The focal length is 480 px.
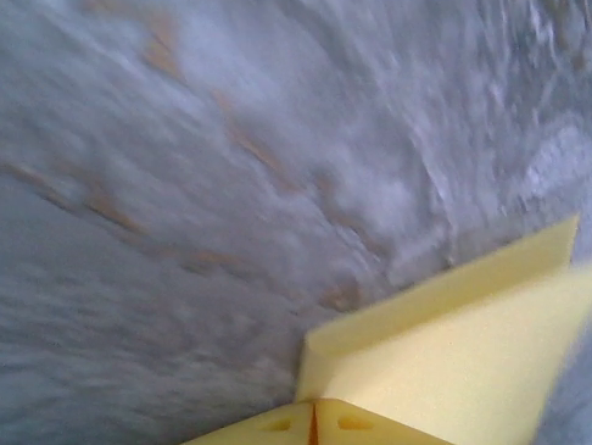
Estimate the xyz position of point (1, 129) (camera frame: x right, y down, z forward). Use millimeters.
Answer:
(-30, -9, 50)

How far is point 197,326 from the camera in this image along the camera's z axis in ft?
0.231

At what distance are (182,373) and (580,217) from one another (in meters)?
0.120

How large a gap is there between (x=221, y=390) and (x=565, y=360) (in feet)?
0.462

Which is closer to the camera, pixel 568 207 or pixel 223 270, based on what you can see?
pixel 223 270

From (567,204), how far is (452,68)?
65 millimetres

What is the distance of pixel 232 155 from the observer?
66mm

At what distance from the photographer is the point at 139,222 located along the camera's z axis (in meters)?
0.061

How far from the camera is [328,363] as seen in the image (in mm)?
90

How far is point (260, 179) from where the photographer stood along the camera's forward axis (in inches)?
2.73

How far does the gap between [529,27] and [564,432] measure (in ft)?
0.554

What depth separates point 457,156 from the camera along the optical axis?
0.094m

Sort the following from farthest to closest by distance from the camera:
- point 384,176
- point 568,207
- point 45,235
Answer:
point 568,207 > point 384,176 > point 45,235

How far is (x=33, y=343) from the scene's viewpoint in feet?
0.188

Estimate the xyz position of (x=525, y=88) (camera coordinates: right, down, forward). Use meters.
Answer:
(0.048, -0.028, 0.100)

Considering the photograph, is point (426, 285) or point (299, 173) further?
point (426, 285)

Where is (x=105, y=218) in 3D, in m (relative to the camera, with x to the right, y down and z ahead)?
(-0.023, 0.000, 0.058)

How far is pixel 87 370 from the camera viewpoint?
0.062 m

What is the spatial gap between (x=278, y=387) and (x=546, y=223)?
85 mm

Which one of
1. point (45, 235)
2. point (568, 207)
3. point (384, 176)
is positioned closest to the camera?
point (45, 235)

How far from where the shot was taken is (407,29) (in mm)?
77

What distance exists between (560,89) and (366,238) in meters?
0.063
